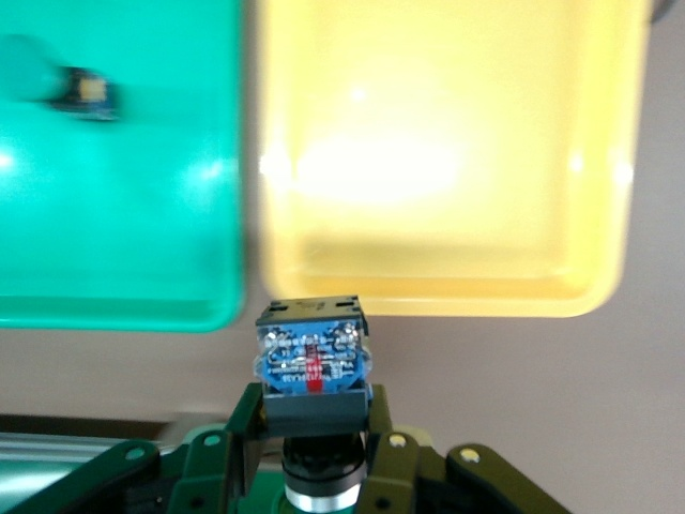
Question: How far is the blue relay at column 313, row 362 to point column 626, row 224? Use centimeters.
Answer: 31.6 centimeters or so.

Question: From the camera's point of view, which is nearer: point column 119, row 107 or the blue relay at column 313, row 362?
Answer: The blue relay at column 313, row 362 is the nearer one.

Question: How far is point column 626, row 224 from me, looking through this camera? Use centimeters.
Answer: It's 33.0 centimeters away.

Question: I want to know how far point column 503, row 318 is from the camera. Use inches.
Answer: I'd say 13.4 inches.

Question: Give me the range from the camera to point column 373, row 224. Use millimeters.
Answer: Point column 373, row 224 sits about 330 millimeters away.

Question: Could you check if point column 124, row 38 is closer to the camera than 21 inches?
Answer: Yes.

